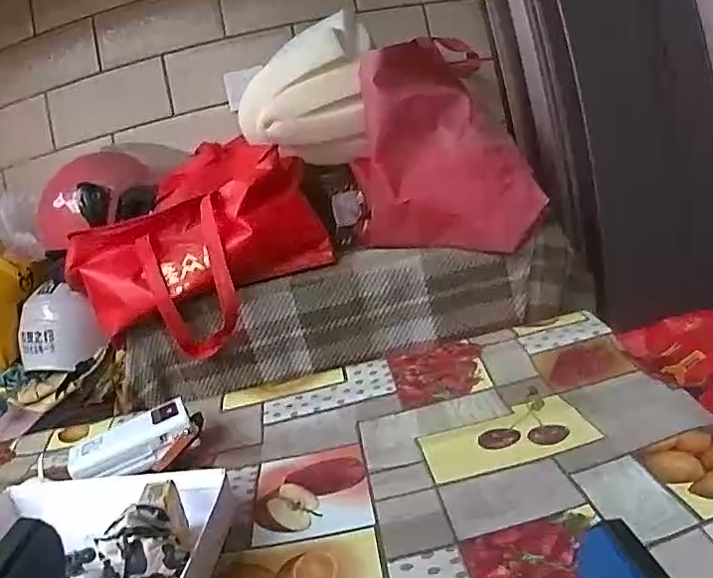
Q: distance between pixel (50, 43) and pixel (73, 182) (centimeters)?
41.2 centimeters
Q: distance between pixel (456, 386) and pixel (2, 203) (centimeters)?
91.1 centimeters
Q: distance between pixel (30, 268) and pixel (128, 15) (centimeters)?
57.0 centimeters
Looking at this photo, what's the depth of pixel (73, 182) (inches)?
39.3 inches
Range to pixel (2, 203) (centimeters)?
103.2 centimeters
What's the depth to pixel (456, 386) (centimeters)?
67.3 centimeters
